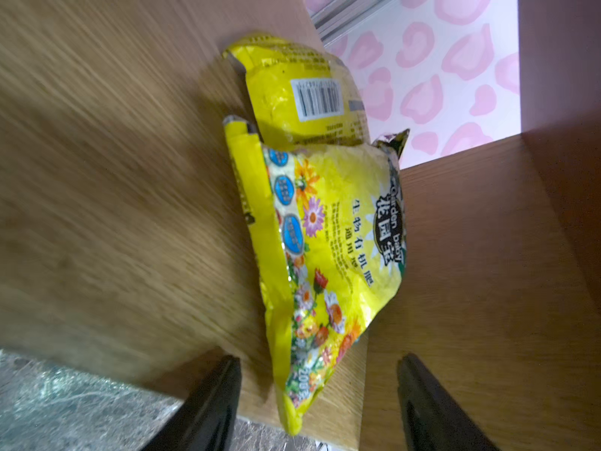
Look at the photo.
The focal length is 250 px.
The camera depth at the yellow flower-printed fertilizer bag seen at [332, 241] is one hundred fifteen millimetres.
In camera coordinates, point [333, 380] has a depth of one hundred fifty-seven millimetres.
The range from the camera to point [102, 365] is seventy-two millimetres.
Along the camera's viewing axis, point [474, 272] is one hundred eighty-seven millimetres out.
Point [62, 330] appears at a camera distance of sixty-seven millimetres.
The distance between the camera and point [30, 385] comes out to one hundred seventy-nine millimetres.
From the lens, point [360, 231] is about one hundred thirty-one millimetres away.
